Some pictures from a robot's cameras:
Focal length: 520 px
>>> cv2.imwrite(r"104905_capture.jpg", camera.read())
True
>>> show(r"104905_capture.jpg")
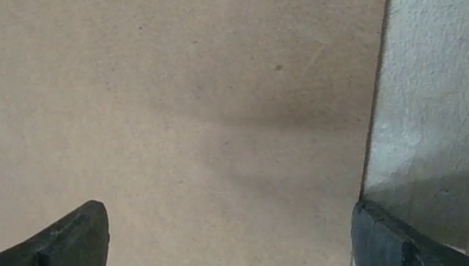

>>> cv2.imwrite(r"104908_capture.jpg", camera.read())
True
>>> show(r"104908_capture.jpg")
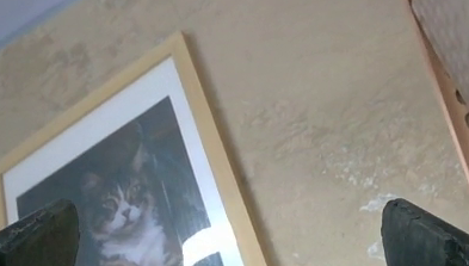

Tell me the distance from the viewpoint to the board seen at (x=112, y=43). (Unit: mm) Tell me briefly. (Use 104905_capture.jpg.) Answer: Estimated at 168 mm.
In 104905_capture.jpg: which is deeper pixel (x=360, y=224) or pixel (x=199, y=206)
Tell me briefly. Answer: pixel (x=199, y=206)
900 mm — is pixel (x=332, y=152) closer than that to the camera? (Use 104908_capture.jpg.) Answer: Yes
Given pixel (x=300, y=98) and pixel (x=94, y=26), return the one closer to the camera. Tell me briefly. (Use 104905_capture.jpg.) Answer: pixel (x=300, y=98)
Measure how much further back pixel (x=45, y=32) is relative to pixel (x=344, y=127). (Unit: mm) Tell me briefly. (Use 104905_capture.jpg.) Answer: Estimated 48 mm.
